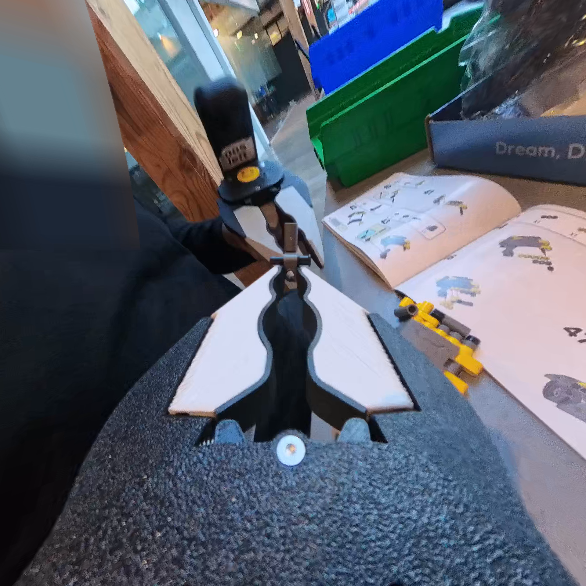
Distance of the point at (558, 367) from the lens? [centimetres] about 13.3 cm
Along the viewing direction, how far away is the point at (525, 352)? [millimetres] about 143 mm
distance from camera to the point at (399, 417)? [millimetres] about 62 mm
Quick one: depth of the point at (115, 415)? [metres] about 0.063 m
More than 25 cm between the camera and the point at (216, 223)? yes
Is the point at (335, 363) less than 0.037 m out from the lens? no
